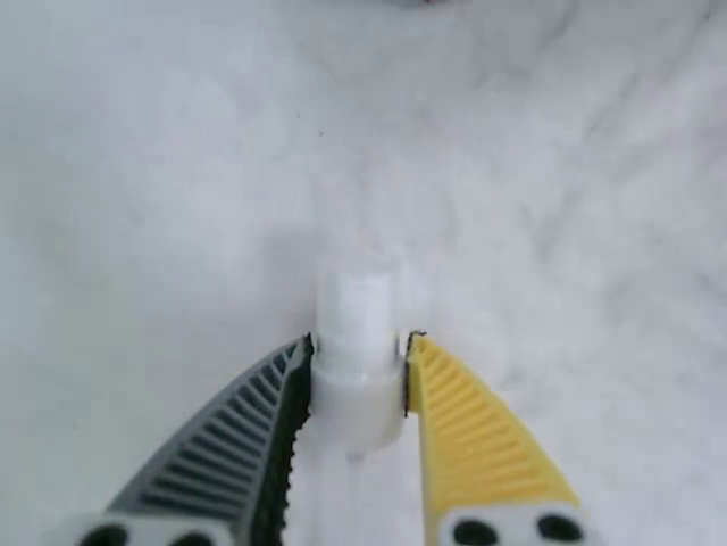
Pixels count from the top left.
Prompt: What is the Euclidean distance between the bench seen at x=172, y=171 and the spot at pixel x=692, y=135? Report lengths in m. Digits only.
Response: 0.14

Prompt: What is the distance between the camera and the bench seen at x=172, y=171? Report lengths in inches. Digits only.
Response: 6

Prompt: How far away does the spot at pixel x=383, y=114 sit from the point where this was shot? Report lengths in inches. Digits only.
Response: 6

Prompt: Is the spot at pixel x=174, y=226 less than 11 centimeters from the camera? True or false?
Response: False

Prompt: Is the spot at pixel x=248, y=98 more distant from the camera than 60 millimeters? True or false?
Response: True

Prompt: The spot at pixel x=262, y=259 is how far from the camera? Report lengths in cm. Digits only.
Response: 15

